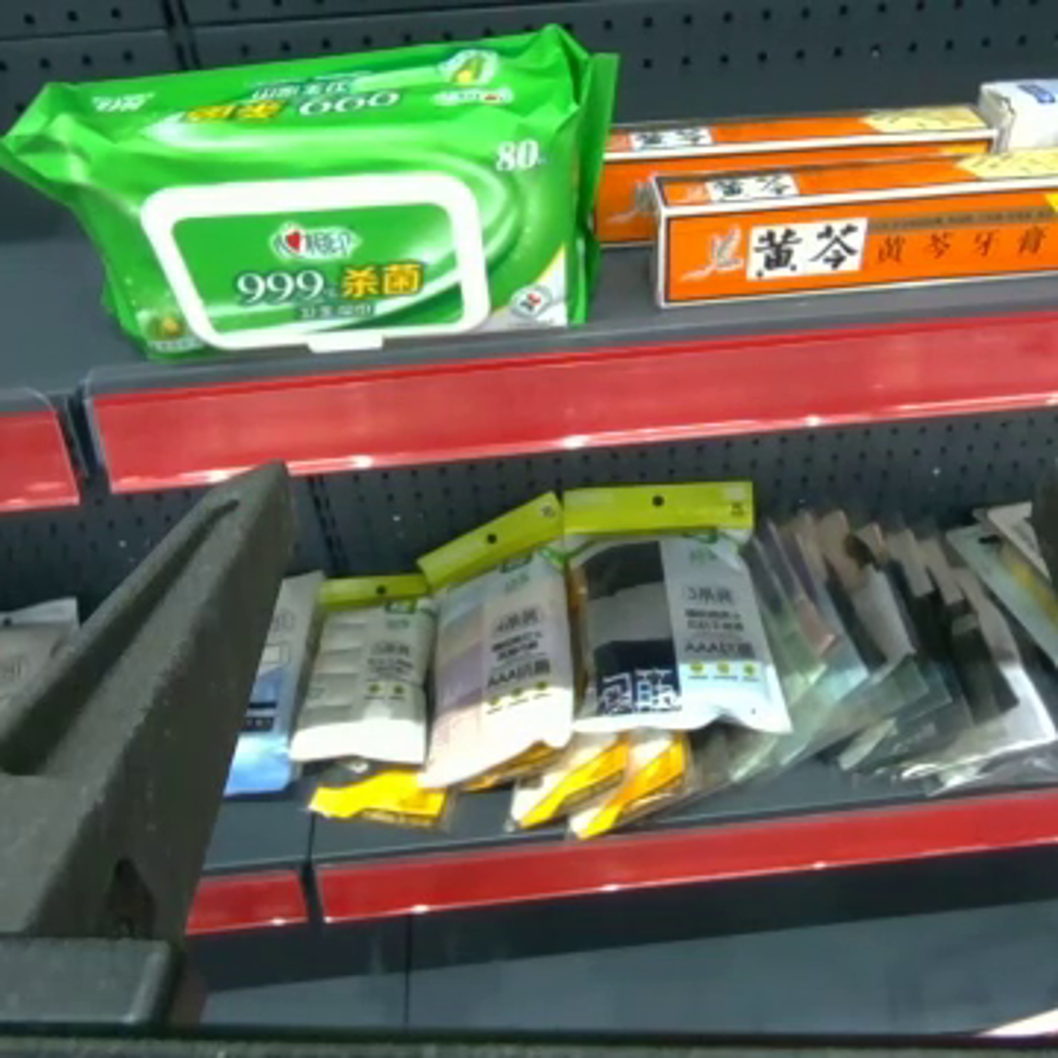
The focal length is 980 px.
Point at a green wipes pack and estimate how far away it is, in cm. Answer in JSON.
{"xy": [330, 204], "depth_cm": 33.5}
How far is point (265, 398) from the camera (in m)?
0.39
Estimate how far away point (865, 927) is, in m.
1.00
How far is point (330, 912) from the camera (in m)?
0.70
